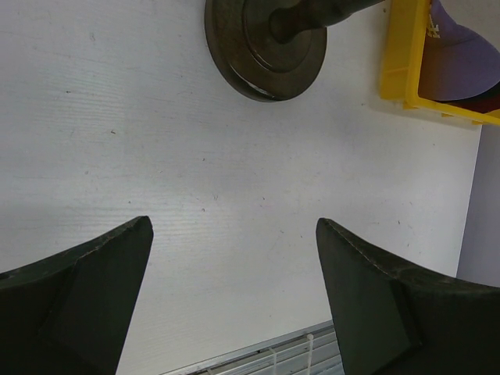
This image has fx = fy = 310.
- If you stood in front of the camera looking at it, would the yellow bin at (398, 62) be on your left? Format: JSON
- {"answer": "yes"}
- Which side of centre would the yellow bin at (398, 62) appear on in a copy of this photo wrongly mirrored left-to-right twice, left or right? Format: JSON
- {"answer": "right"}
